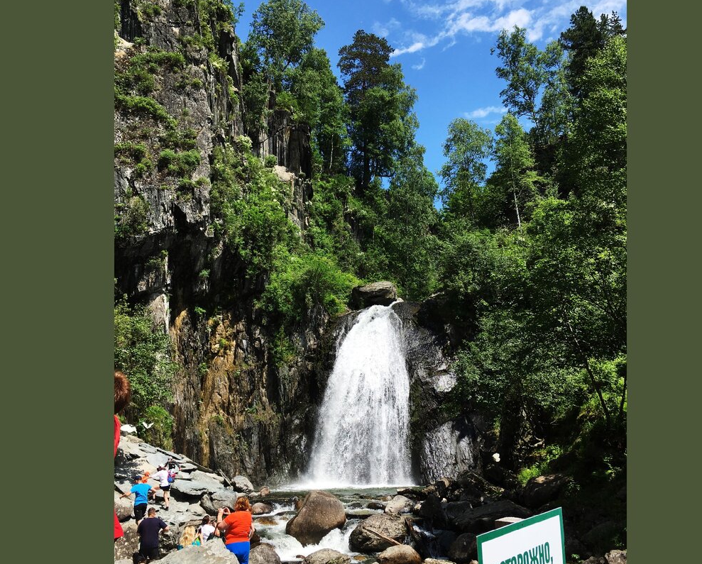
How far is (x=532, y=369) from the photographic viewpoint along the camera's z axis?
16606 millimetres

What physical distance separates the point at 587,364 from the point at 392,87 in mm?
39485

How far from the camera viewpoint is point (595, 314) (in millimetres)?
14388

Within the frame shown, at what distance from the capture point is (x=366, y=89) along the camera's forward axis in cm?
5064

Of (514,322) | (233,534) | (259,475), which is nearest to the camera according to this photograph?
(233,534)

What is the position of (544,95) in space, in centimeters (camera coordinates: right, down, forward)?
(1412, -1360, 4138)

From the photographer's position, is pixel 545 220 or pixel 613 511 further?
pixel 545 220

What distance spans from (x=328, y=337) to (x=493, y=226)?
19.3 m

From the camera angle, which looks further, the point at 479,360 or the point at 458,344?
the point at 458,344

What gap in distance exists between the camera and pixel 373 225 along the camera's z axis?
4338 centimetres

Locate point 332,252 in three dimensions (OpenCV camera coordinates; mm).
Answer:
(-1261, -2045, 39445)

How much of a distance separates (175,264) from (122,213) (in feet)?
12.7

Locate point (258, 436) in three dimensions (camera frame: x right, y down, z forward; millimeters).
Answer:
(-3990, 6700, 24982)

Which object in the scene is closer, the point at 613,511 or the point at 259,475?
the point at 613,511

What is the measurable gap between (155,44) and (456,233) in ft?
64.9

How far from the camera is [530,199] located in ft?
128

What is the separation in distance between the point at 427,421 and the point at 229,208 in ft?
41.2

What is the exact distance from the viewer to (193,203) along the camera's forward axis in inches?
893

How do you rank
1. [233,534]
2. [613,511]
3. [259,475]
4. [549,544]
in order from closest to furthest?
[549,544] → [233,534] → [613,511] → [259,475]

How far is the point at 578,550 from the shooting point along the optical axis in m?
12.4

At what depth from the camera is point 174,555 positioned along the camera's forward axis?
8129 millimetres

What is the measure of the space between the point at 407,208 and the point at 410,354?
58.8 feet

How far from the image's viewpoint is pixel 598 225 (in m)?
15.2
